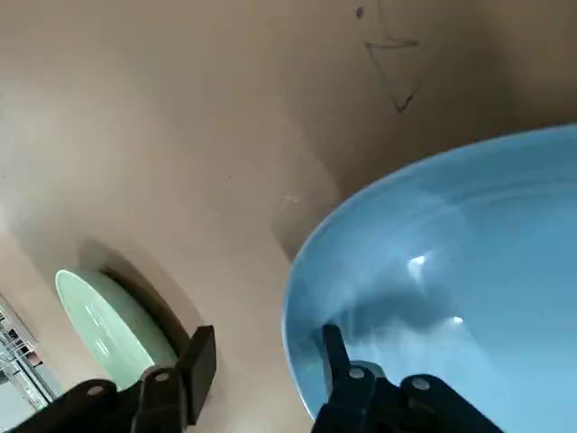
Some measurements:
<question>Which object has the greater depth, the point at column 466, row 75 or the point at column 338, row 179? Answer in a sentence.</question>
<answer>My answer is the point at column 338, row 179.</answer>
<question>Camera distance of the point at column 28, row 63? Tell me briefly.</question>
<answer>Somewhere near 24.4 cm.</answer>
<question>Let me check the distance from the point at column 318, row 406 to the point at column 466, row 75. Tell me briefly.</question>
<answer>approx 13.5 cm</answer>
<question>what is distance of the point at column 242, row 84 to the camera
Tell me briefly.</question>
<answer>Close to 13.6 cm.</answer>
